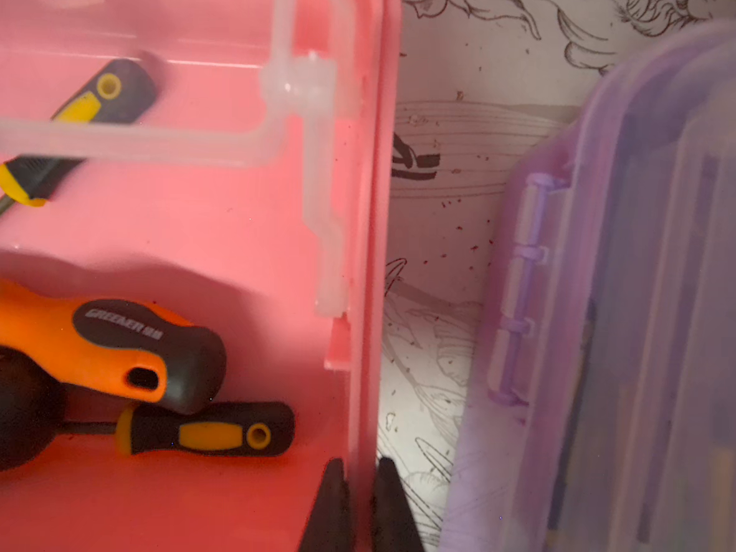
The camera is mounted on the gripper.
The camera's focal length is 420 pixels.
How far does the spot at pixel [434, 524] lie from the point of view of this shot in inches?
6.7 inches

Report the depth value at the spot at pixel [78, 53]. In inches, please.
5.5 inches

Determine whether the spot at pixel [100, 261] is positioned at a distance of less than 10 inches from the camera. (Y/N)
Y

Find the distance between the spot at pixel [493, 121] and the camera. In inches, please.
6.4 inches

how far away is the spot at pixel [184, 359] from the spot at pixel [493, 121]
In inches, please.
5.5 inches

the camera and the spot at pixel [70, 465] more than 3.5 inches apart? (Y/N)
Y

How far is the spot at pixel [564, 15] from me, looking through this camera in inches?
6.3 inches

